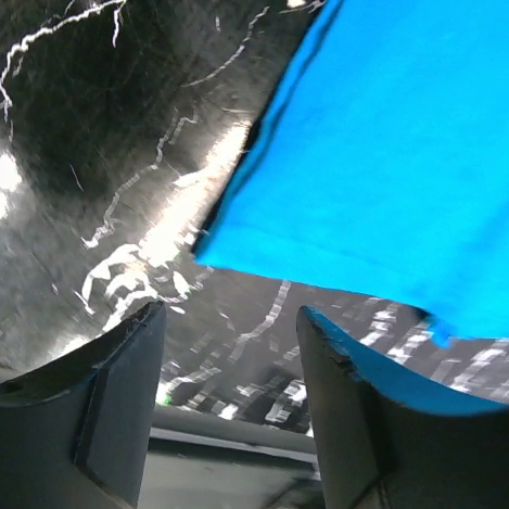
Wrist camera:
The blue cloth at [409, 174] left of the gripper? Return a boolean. False
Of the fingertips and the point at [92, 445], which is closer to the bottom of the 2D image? The point at [92, 445]
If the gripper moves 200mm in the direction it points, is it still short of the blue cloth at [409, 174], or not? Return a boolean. False
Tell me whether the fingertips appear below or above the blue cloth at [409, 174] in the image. Below
